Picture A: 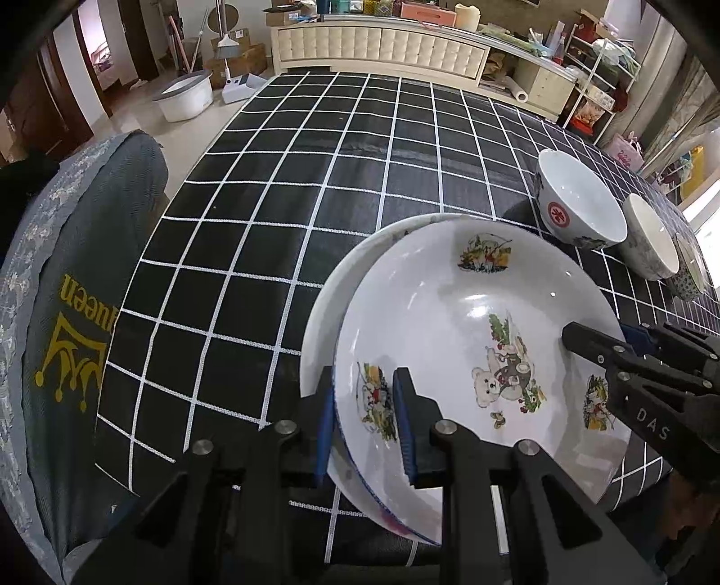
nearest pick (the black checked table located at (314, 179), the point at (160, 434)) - The point at (160, 434)
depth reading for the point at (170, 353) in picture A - 15.5 centimeters
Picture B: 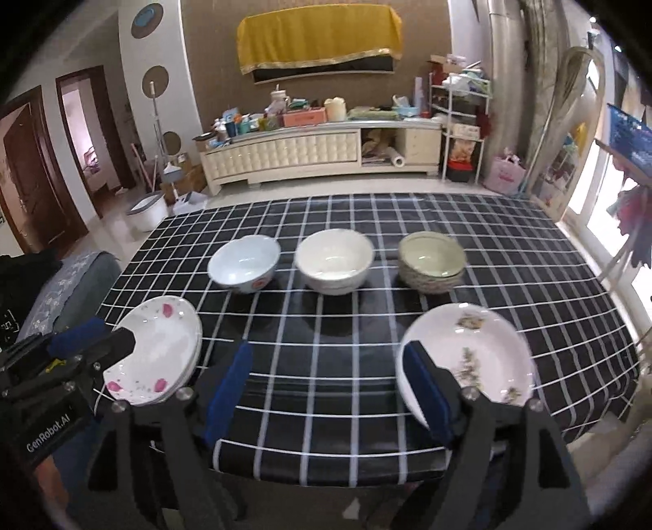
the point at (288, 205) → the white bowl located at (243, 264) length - 23.7 centimeters
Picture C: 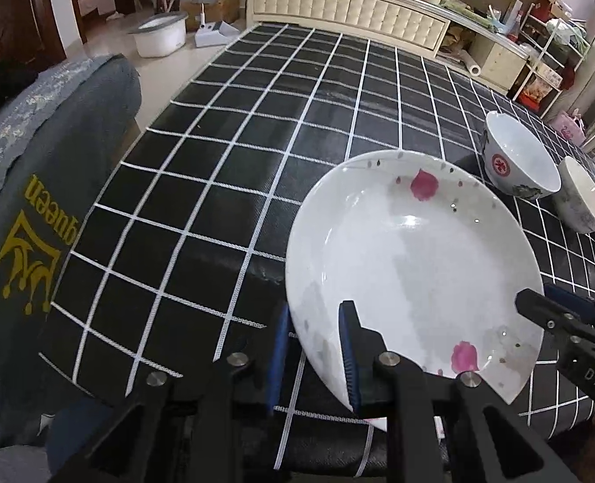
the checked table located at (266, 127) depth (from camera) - 23.4 centimeters
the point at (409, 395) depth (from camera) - 5.9 centimeters
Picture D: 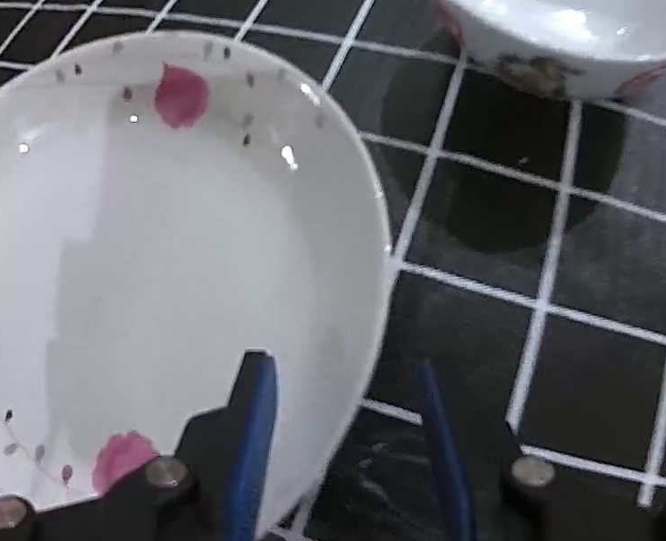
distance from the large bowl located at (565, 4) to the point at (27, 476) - 27.0 centimeters
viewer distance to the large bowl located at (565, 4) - 19.6 centimeters
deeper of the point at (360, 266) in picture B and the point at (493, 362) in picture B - The point at (360, 266) in picture B
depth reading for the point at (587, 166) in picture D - 18.6 centimeters
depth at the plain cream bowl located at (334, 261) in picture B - 39.8 centimeters
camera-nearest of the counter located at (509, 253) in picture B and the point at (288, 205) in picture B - The counter located at (509, 253) in picture B
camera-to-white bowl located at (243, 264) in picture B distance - 40.1 centimeters
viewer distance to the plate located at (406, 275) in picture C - 16.7 centimeters
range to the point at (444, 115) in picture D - 20.1 centimeters
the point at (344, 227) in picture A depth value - 20.1 centimeters
